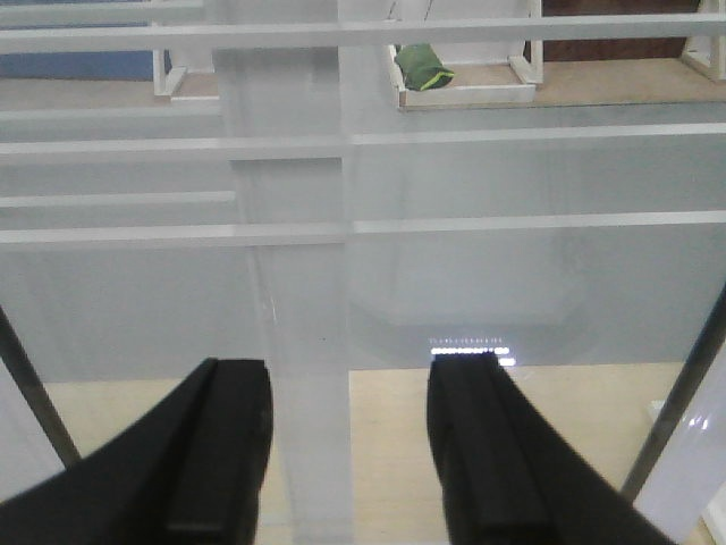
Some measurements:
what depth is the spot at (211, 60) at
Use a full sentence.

The spot at (211, 60) is at a depth of 390 millimeters.

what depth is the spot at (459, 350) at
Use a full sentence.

The spot at (459, 350) is at a depth of 506 millimeters.

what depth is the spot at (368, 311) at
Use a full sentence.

The spot at (368, 311) is at a depth of 435 millimeters.

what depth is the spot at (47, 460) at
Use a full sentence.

The spot at (47, 460) is at a depth of 593 millimeters.

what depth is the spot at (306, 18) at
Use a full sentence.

The spot at (306, 18) is at a depth of 315 millimeters.

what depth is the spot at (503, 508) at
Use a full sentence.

The spot at (503, 508) is at a depth of 75 millimeters.

